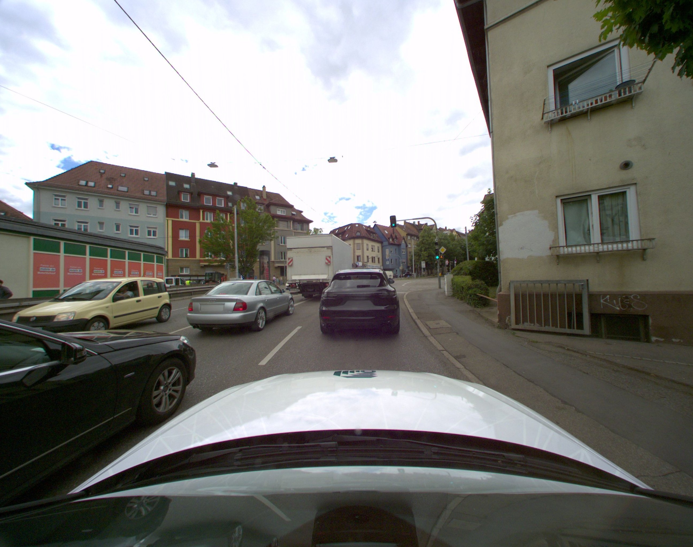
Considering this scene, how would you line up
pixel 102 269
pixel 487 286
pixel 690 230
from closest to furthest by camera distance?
pixel 690 230 < pixel 487 286 < pixel 102 269

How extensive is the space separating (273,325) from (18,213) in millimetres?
61166

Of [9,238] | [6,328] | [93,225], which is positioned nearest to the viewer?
[6,328]

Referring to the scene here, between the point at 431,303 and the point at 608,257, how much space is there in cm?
588

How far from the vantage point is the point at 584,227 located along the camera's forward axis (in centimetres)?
562

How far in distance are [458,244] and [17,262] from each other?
78199mm

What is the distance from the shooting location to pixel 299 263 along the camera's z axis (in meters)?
13.8

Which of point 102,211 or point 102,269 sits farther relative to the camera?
point 102,211

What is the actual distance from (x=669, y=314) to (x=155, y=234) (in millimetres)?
53322

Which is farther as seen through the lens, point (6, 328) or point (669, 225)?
point (669, 225)

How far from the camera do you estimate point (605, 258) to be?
5.31 meters

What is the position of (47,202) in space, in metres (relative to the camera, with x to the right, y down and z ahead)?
(-41.05, -9.23, 35.04)

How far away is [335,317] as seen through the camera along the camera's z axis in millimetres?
5824

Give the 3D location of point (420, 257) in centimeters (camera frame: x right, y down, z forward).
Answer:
(1725, -347, 6480)

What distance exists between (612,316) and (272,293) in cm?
833

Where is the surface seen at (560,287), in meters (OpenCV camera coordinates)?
(4.61, 0.33, 5.72)

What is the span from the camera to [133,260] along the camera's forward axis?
636 inches

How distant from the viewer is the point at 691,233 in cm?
467

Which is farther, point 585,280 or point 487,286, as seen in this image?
point 487,286

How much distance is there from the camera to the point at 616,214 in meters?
5.32

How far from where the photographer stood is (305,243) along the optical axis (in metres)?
13.7

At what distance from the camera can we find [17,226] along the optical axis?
10327mm

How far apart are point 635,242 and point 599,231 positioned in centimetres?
59
